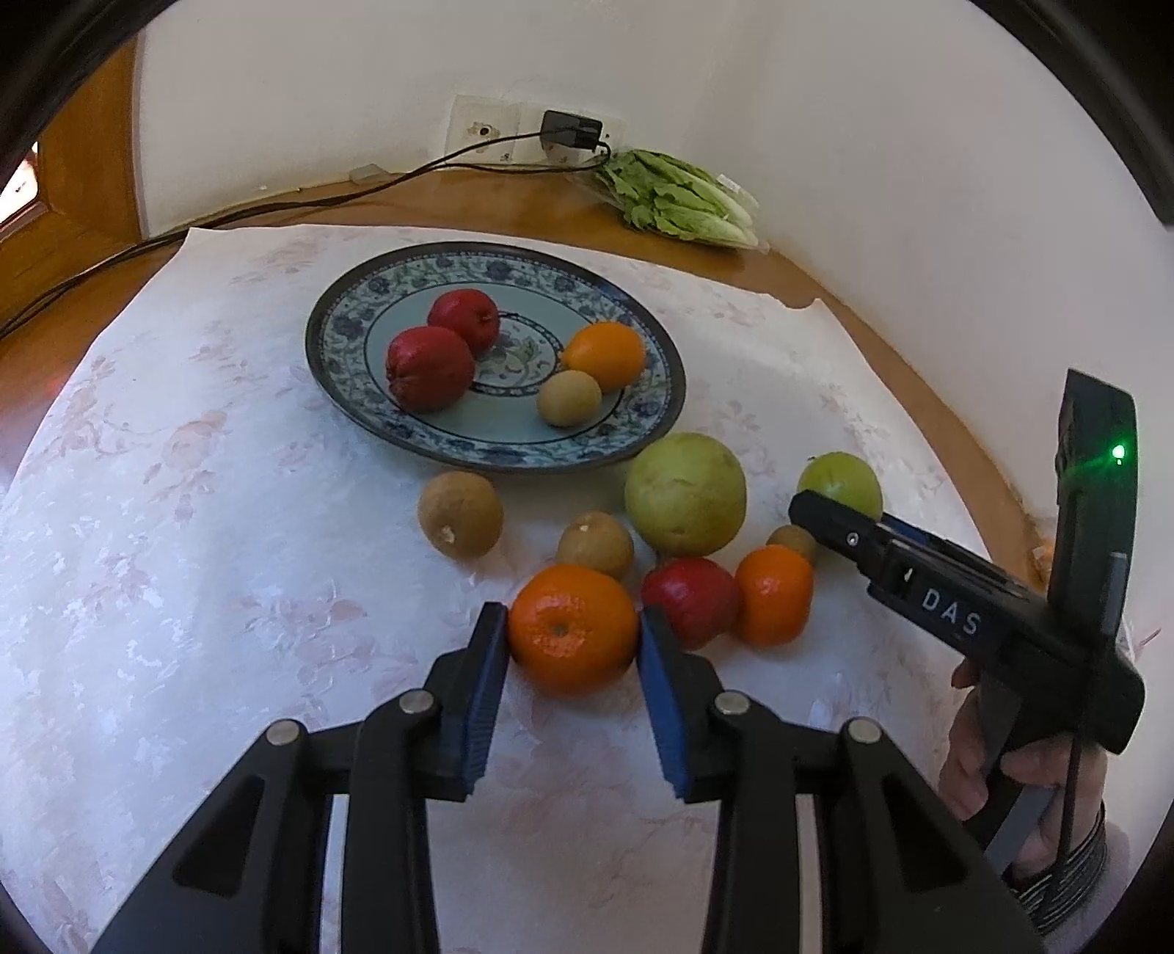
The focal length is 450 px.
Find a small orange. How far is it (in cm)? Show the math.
Position in the image: (605, 349)
Opposite edges: (576, 333), (640, 374)
Span in the image = √((640 - 576)² + (374 - 333)²) = 76 px
True span ≈ 3.3 cm
Distance = focal length · true span / span in the image = 450 · 3.3 / 76 = 19.5 cm
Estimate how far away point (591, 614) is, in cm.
10.8
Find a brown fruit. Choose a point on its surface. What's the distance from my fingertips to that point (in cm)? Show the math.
Where the fingertips would meet: pixel (566, 621), depth ≈ 13.1 cm
Brown fruit: pixel (458, 511), depth ≈ 12.8 cm
Forward = object depth - fingertip depth = 12.8 - 13.1 = -0.3 cm
Right of the fingertips ≈ -3.1 cm
Down from the fingertips ≈ -3.2 cm
Distance = √(forward² + right² + down²) = √((-0.3)² + (-3.1)² + (-3.2)²) = 4.5 cm
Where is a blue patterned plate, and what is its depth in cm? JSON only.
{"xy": [544, 296], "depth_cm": 23.8}
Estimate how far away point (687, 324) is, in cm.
28.0
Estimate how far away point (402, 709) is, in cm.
7.3
